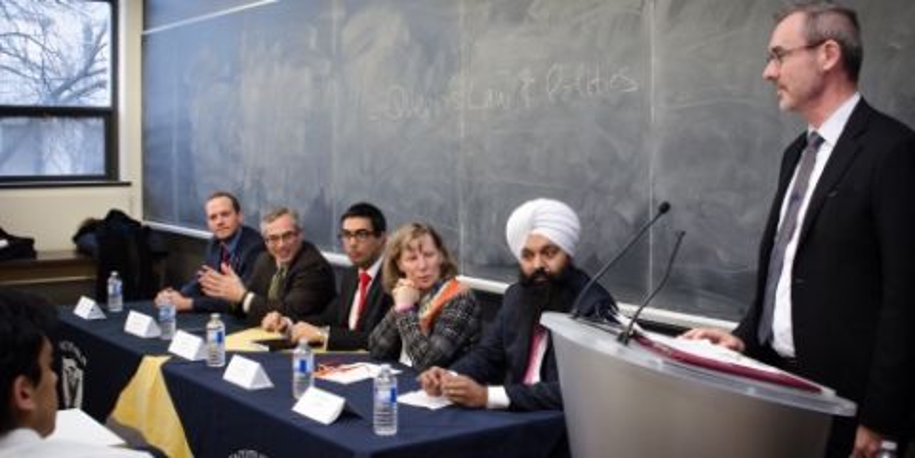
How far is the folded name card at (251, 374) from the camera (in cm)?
288.0
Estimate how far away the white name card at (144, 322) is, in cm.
383.8
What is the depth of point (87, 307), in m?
4.266
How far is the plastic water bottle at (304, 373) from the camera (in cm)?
276.2
